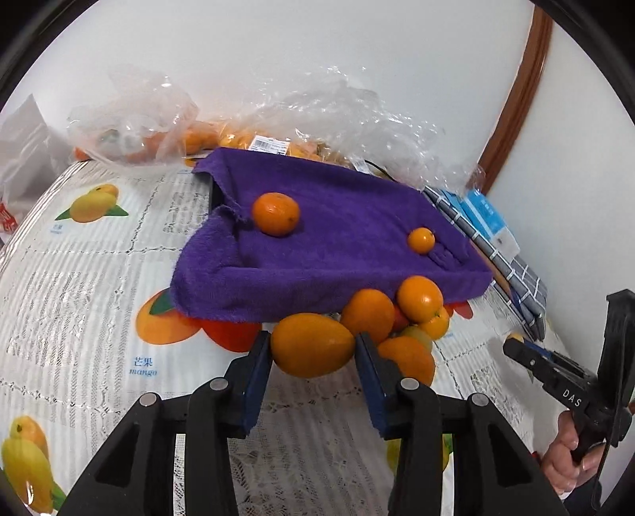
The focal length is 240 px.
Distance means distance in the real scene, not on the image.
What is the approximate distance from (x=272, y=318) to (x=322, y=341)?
2.09 inches

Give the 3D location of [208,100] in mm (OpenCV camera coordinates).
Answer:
(-185, -307, 318)

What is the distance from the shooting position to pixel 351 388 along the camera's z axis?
14.0 centimetres

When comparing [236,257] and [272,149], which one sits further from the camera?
[272,149]

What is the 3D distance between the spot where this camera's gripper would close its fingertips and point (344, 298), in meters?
0.044

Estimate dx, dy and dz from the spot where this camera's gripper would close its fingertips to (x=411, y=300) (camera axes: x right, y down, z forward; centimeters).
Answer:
(6.9, -1.7, 3.0)

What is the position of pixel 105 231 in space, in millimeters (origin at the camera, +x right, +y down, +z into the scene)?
(-181, -38, 152)

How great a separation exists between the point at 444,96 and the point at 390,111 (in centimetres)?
17.1

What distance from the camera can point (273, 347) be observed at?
0.109 m

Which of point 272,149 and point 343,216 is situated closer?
point 343,216

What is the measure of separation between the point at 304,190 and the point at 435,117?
1.463ft

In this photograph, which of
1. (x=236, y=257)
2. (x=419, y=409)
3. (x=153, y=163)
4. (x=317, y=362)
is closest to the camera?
(x=419, y=409)

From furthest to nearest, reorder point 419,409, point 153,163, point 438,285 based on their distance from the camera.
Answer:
point 153,163
point 438,285
point 419,409

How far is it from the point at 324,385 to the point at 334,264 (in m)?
0.109

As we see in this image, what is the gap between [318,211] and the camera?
0.269m

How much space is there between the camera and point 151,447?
46 millimetres

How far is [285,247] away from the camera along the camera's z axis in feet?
0.670

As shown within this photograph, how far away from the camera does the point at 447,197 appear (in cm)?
39.7

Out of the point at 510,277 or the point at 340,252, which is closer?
the point at 340,252

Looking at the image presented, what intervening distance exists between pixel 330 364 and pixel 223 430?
5.9 centimetres

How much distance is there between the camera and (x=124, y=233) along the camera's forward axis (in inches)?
6.31

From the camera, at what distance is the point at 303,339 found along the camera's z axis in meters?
0.107

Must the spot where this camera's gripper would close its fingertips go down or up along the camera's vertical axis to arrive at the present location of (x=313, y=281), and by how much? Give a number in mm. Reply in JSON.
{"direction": "up", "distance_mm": 31}

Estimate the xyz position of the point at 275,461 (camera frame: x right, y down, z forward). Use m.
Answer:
(-0.019, 0.092, 0.095)

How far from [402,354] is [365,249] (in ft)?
0.456

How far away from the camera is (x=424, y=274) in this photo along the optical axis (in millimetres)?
188

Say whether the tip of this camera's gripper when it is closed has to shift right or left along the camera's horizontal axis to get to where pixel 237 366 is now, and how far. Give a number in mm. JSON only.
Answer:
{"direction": "left", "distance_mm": 30}
